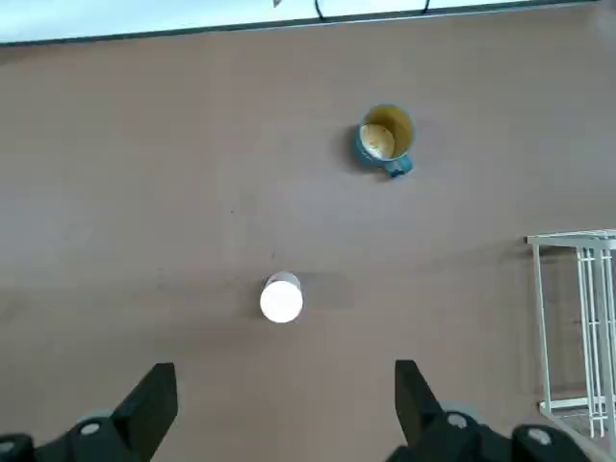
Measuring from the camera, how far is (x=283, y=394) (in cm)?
62.3

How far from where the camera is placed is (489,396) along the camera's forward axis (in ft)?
2.09

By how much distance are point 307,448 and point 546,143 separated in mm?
657

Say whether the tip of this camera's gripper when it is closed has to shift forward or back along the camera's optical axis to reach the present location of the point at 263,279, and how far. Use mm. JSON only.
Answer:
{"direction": "forward", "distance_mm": 462}

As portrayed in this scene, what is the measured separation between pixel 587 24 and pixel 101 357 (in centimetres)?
98.8

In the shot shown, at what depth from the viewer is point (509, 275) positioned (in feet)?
2.08

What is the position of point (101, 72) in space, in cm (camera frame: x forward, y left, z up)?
(59.9, 33.7, 26.0)

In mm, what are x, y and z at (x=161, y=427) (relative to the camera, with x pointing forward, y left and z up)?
(125, 50, -66)

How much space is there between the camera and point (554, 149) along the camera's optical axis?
2.070 feet

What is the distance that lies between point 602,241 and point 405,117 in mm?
329

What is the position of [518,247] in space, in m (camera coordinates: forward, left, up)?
(0.632, -0.357, -0.026)

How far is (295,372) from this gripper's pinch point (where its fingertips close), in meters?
0.50

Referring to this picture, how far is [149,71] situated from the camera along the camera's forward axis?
60.2 centimetres

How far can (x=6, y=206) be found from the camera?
0.60 m

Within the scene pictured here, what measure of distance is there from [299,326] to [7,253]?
1.614ft

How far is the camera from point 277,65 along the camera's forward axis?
0.61 m

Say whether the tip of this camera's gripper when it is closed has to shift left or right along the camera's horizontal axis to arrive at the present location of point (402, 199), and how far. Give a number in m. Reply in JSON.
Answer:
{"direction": "right", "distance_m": 0.165}

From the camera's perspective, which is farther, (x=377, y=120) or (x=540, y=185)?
(x=540, y=185)

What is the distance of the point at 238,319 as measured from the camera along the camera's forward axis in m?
0.62

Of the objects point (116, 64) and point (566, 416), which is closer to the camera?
point (116, 64)

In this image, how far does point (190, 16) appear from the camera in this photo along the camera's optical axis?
22.97 inches

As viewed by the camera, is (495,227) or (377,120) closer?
(377,120)

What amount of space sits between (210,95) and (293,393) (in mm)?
512

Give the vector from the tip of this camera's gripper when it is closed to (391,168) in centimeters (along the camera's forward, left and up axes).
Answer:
(42.3, -13.6, 15.4)

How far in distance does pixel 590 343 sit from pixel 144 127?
0.83 m
